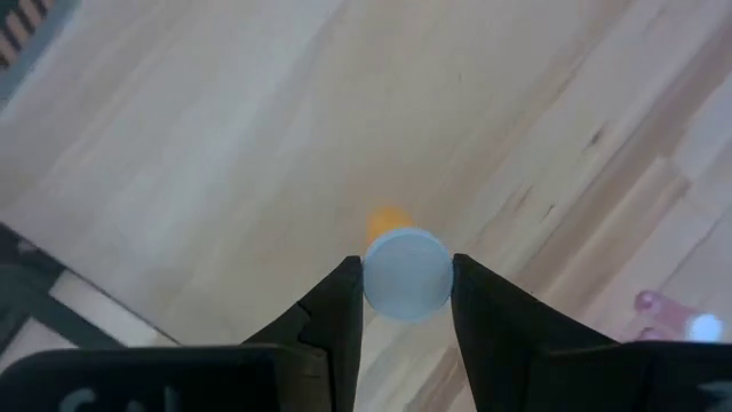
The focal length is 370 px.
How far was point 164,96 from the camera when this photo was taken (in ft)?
0.56

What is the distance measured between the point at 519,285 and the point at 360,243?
224 millimetres

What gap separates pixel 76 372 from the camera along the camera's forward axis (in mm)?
36

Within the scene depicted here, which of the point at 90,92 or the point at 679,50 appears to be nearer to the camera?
the point at 90,92

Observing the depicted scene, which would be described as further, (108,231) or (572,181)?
(572,181)

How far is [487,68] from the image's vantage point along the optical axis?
0.580 feet

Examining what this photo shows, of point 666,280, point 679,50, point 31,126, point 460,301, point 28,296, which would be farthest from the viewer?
point 666,280

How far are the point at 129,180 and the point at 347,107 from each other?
108mm

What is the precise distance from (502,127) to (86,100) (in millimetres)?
195

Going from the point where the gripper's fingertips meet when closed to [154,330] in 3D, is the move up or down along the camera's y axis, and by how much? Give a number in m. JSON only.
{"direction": "down", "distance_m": 0.040}

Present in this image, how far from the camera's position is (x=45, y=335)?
1.035 feet

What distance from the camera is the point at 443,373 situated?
34.8cm

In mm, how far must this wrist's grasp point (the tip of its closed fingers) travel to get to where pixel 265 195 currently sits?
93

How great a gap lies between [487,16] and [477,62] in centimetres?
2.2

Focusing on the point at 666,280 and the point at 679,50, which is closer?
the point at 679,50

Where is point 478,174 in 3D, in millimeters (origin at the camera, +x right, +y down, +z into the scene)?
(54, -17, 182)

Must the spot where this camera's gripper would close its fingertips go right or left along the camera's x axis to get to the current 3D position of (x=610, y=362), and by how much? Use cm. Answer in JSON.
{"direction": "right", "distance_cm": 1.9}

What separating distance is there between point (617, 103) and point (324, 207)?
30.4cm

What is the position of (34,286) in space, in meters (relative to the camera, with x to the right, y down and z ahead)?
(-0.279, 0.064, 0.306)

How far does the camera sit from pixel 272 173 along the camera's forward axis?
176mm

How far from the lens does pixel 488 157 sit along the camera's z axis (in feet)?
0.59

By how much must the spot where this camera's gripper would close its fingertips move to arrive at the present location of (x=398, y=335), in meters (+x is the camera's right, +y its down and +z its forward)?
(0.017, 0.097, 0.232)

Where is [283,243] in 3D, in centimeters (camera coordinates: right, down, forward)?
(-4.2, 1.6, 17.9)

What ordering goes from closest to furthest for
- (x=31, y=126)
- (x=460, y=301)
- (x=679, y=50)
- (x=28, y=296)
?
1. (x=460, y=301)
2. (x=31, y=126)
3. (x=28, y=296)
4. (x=679, y=50)

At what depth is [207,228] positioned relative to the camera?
0.18 meters

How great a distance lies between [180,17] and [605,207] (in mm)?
361

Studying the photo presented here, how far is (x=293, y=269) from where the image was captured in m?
0.18
